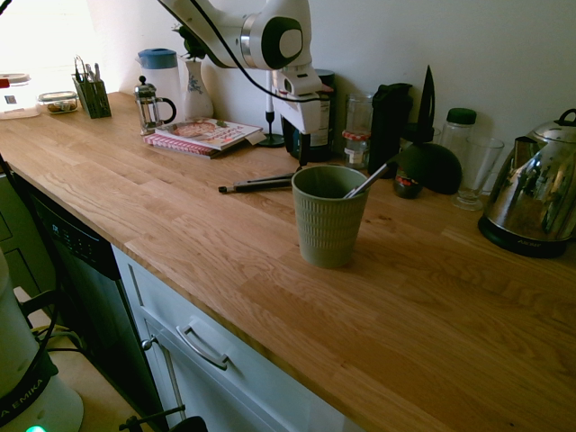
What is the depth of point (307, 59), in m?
0.704
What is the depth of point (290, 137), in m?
0.868
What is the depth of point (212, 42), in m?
0.642
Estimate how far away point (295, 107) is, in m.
0.734
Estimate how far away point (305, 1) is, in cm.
65.1
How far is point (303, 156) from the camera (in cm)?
80.4
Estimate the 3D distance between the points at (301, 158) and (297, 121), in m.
0.097
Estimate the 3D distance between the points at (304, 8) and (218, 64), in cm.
19.2
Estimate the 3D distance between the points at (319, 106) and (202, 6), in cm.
26.8
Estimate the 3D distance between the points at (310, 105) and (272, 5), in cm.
18.4
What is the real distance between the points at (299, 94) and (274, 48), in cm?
11.4
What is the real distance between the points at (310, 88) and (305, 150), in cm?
14.9
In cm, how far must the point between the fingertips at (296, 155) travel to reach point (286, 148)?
4.1
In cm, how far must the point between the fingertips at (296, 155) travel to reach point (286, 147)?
4.2
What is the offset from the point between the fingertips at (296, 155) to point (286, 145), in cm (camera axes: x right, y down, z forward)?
-2.4, -2.8, 2.1
